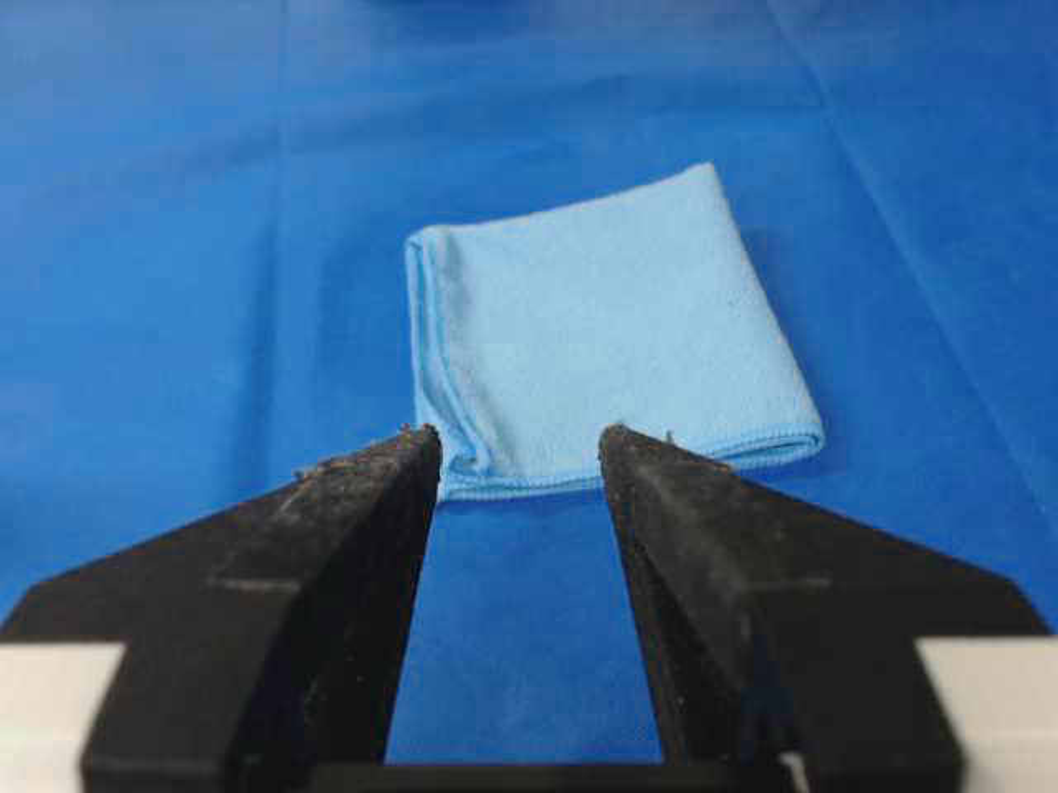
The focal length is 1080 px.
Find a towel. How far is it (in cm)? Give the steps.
Pixel: (615, 309)
Edge pixels: (415, 388), (769, 307)
Size in the image = √((769 - 415)² + (388 - 307)²) = 363 px
Real size ≈ 14.1 cm
Distance from the camera = focal length · real size / size in the image = 1080 · 14.1 / 363 = 42.0 cm
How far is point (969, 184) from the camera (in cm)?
49.8
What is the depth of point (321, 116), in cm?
57.4
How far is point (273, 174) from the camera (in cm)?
54.0
